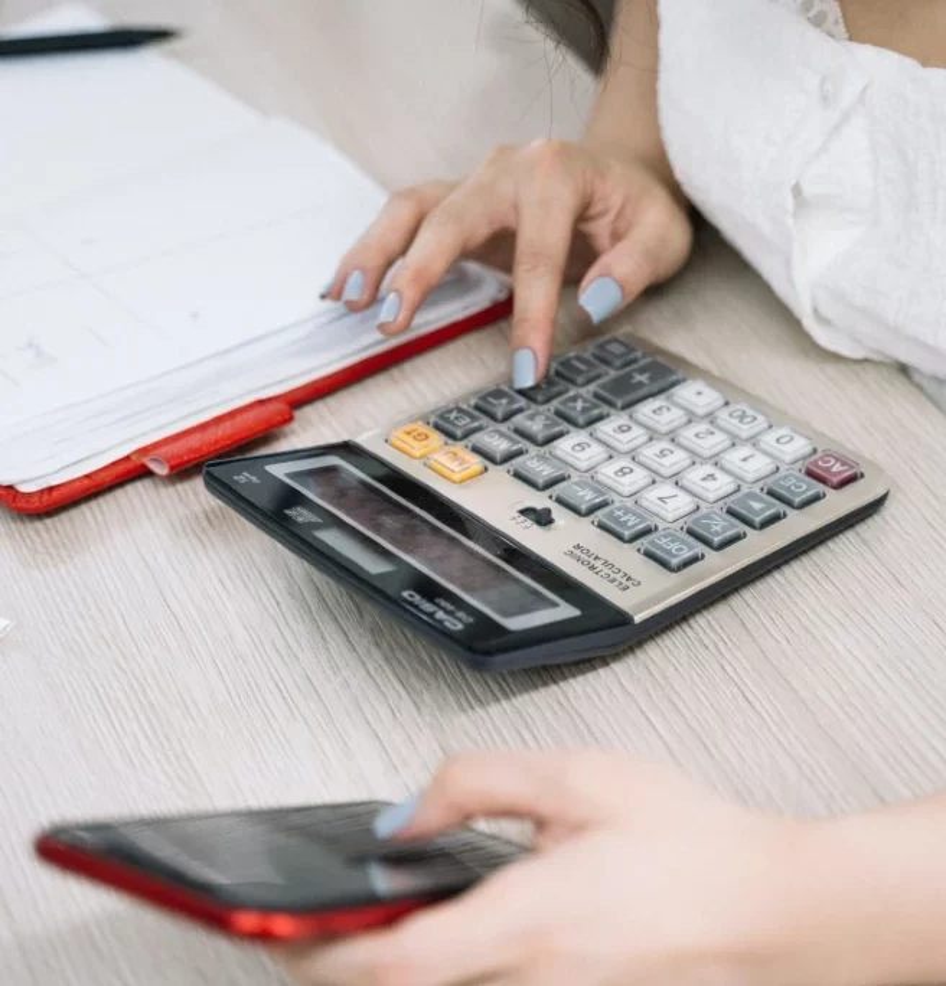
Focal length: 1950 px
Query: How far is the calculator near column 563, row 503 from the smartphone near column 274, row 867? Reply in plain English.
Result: About 22.5 cm, straight-line.
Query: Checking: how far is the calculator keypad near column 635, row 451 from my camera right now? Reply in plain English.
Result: The depth is 68.5 cm.
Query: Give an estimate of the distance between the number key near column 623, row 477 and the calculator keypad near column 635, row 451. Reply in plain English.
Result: They're about 2.2 cm apart.
